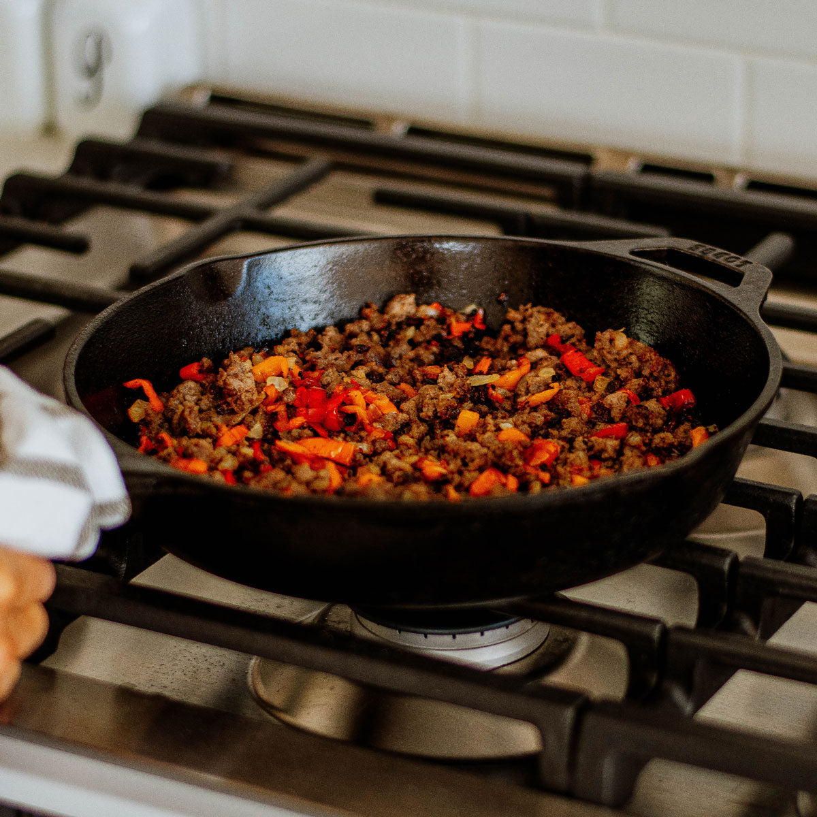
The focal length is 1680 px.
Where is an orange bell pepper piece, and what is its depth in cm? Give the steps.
Position in the image: (330, 449)
Edges: (276, 444), (354, 455)
Apparent size = sqrt((354 - 276)^2 + (455 - 444)^2) = 79 px
Actual size: about 3.0 cm
Depth = focal length * actual size / apparent size = 1680 * 3.0 / 79 = 63.8 cm
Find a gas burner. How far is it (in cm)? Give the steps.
Position in the image: (429, 715)
Edges: (256, 696), (625, 666)
Apparent size = sqrt((625 - 256)^2 + (696 - 666)^2) = 370 px
Actual size: about 13.2 cm
Depth = focal length * actual size / apparent size = 1680 * 13.2 / 370 = 59.9 cm
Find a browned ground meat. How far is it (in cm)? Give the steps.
Position in the image: (424, 408)
Edges: (134, 417), (694, 400)
Apparent size = sqrt((694 - 134)^2 + (417 - 400)^2) = 560 px
Actual size: about 22.6 cm
Depth = focal length * actual size / apparent size = 1680 * 22.6 / 560 = 67.8 cm
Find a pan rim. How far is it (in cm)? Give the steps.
Position in the image: (470, 502)
Edges: (68, 399), (779, 385)
Apparent size = sqrt((779 - 68)^2 + (399 - 385)^2) = 711 px
Actual size: about 23.1 cm
Depth = focal length * actual size / apparent size = 1680 * 23.1 / 711 = 54.6 cm
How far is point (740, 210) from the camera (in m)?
0.868
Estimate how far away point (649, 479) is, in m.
0.534
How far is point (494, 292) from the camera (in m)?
0.750
